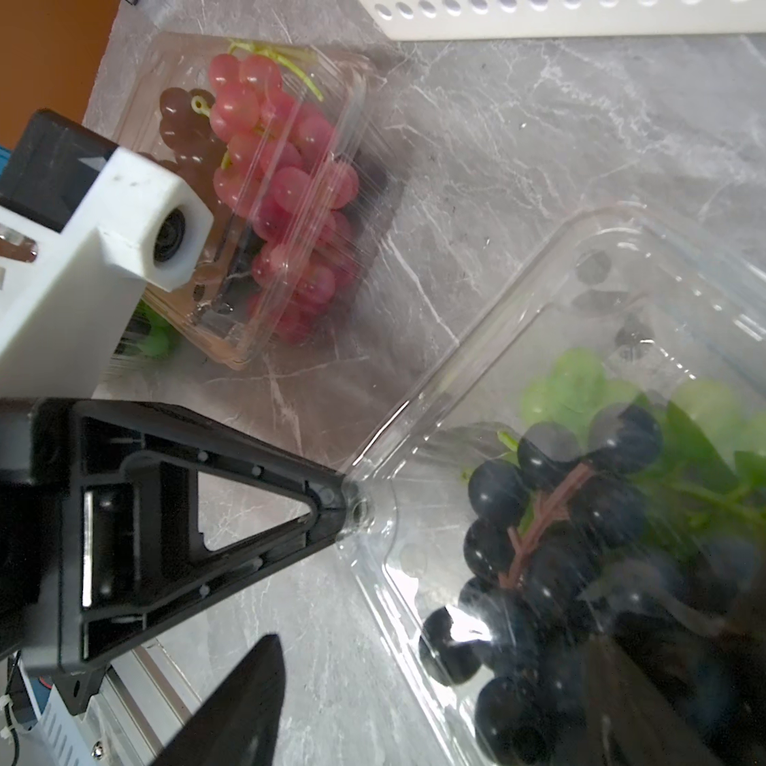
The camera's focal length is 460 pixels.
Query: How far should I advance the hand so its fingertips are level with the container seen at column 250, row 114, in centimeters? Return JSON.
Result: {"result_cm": 17.5}
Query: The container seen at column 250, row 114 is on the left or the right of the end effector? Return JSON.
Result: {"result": "left"}
